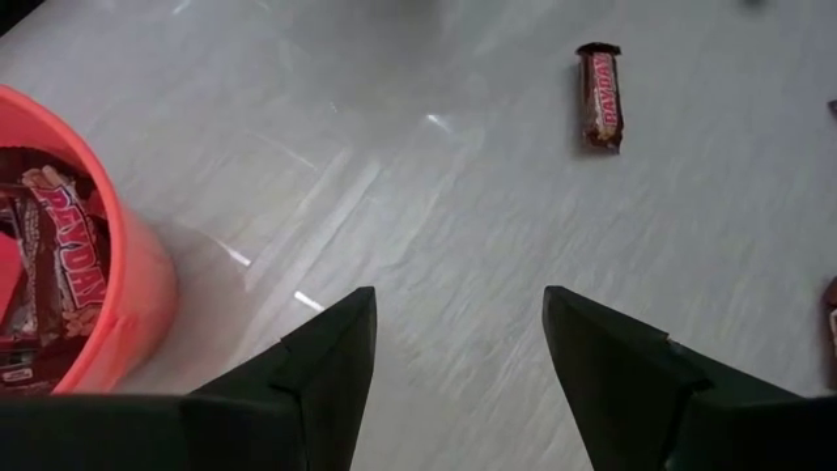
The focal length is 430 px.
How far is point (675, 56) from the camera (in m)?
0.37
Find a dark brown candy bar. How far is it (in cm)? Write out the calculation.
Pixel: (603, 123)
Endpoints: (598, 43), (602, 148)
Size in pixels = √((602 − 598)² + (148 − 43)²) = 105 px
Real size ≈ 8.6 cm
Distance = focal length × real size / size in pixels = 430 × 8.6 / 105 = 35.2 cm
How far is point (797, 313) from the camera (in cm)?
34.0
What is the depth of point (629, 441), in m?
0.07
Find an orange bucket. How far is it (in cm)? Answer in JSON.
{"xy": [140, 298], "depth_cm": 17.0}
